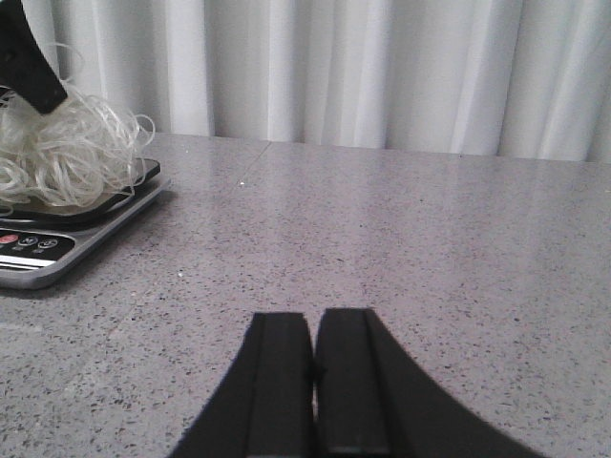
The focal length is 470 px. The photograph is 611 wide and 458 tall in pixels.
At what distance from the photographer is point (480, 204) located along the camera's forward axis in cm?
49.2

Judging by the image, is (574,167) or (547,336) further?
(574,167)

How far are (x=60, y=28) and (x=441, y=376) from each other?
729 millimetres

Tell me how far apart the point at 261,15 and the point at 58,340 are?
21.26 inches

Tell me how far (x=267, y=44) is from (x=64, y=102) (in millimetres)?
376

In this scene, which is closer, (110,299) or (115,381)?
(115,381)

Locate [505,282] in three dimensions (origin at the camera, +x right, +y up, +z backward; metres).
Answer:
(0.147, -0.047, -0.342)

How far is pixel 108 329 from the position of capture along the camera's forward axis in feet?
0.894

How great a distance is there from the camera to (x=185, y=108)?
714 millimetres

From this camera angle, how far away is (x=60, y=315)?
0.283 meters

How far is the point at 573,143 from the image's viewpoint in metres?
0.666

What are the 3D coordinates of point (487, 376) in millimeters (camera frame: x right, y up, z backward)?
(97, -84, -250)

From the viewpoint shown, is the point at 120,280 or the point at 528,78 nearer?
the point at 120,280

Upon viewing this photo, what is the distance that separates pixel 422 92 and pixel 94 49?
48.5 cm

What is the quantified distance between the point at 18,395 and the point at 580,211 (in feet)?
1.652

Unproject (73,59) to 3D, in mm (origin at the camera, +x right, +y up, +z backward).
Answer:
(-350, 242, -723)

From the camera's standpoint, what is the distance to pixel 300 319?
10.4 centimetres

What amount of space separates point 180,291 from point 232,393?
0.803 ft

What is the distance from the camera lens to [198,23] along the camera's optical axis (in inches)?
25.88

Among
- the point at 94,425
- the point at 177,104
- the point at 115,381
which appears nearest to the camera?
the point at 94,425

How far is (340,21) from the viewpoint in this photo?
0.650 metres

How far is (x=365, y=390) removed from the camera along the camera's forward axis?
8.2cm

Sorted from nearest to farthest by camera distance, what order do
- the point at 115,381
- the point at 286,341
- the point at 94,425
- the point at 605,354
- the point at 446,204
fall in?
the point at 286,341, the point at 94,425, the point at 115,381, the point at 605,354, the point at 446,204
